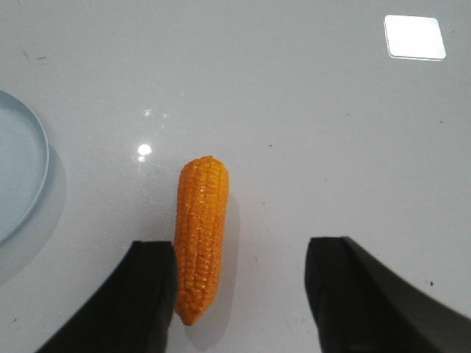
**Estimate the actual length of the corn. (Unit: m) Format: JSON**
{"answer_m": 0.133}

**Does a 0.02 m opening suffice to grasp the corn across its width? Format: JSON**
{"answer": false}

**quick check: the corn or the plate closer to cam? Format: JSON**
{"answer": "corn"}

